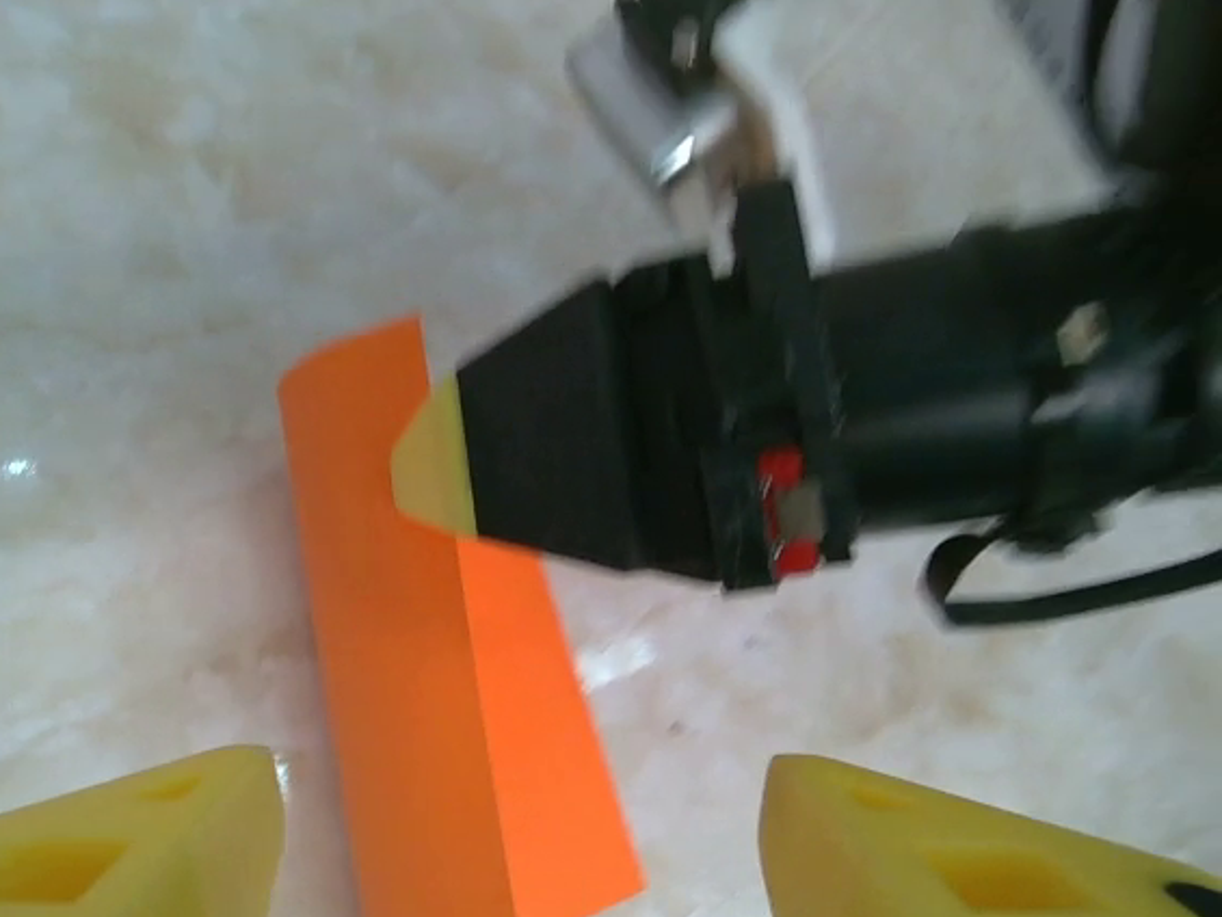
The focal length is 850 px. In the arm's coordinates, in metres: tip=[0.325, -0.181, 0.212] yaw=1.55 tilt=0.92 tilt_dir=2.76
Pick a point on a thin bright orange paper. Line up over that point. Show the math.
Thin bright orange paper: pixel (489, 835)
Where the gripper would land: (242, 808)
Error right in the image ≈ 0.041 m
Error up in the image ≈ -0.005 m
Image right, in the arm's axes = (cos(yaw), sin(yaw)) = (cos(1.55), sin(1.55)) = (0.021, 1.000)
Image up, in the arm's axes = (-sin(yaw), cos(yaw)) = (-1.000, 0.021)
Move = error right · image right + error up · image up = 0.041 · (0.021, 1.000) + (-0.005) · (-1.000, 0.021) = (0.006, 0.041) m
Goal = tip + move = (0.325, -0.181) + (0.006, 0.041) = (0.331, -0.140) m
Length of the move = √(0.006² + 0.041²) = 0.041 m
Lined up before moving (within 0.02 m)? 0.041 ≥ 0.02, so no
